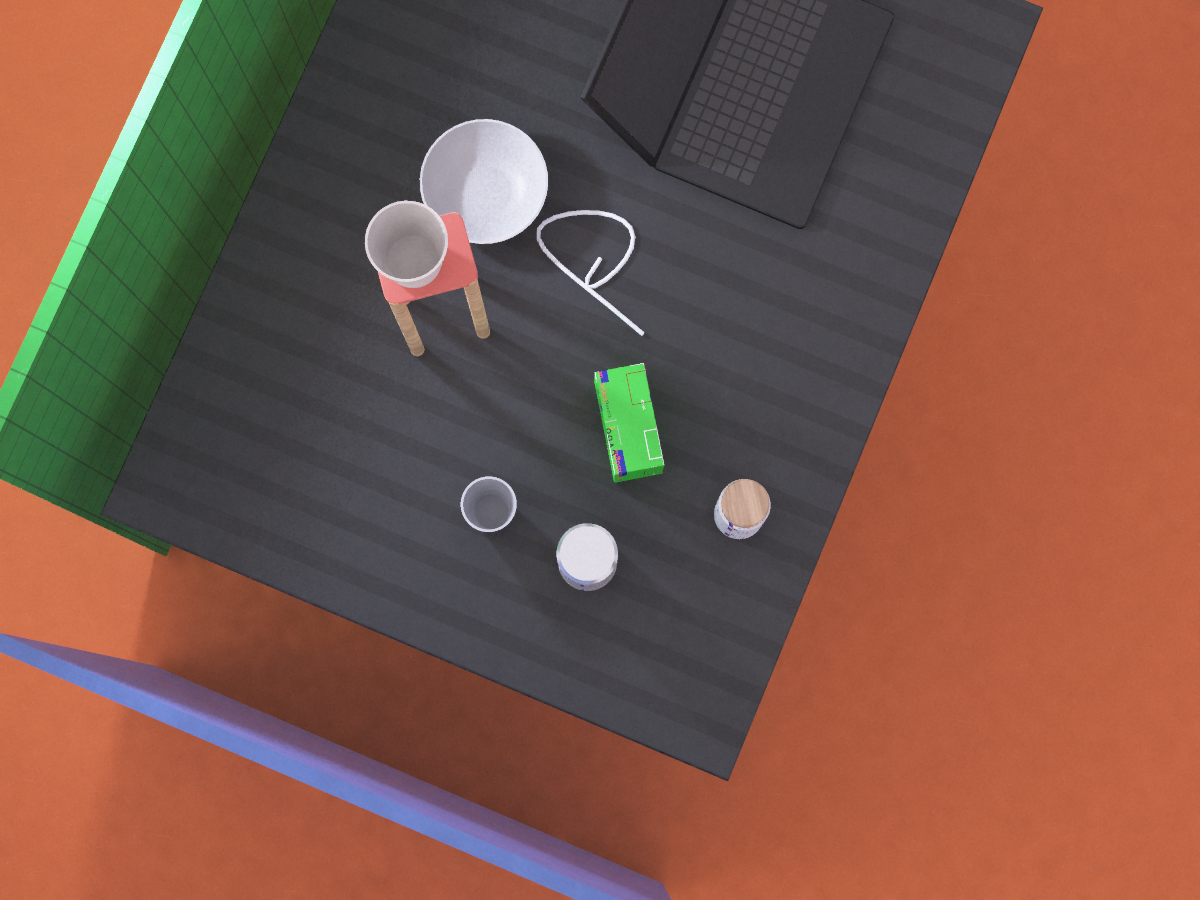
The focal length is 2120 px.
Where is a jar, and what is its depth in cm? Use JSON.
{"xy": [742, 508], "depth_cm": 254.0}
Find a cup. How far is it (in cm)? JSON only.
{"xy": [488, 504], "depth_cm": 266.3}
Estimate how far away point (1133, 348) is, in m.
3.438
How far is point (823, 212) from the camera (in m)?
2.723
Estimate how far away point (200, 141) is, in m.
2.665
